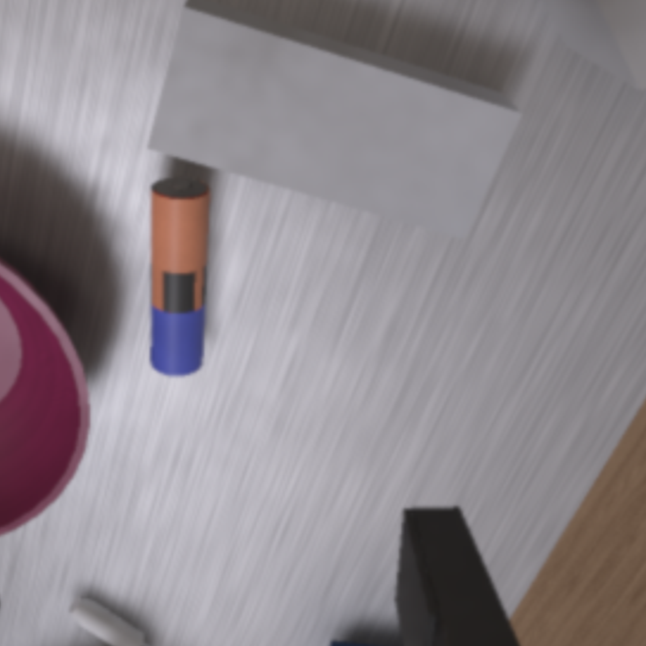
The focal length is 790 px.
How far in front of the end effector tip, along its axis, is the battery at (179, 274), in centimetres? Roughly 12.5cm ahead of the tips.
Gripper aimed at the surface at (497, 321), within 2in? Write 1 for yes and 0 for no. 0
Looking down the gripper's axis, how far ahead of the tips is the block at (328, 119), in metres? That'd be 0.120m.
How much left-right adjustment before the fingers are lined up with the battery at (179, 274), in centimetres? 1.4cm to the left, more or less.
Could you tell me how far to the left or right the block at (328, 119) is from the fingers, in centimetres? Looks like 3.1cm to the right.
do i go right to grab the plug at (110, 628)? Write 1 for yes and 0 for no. 0
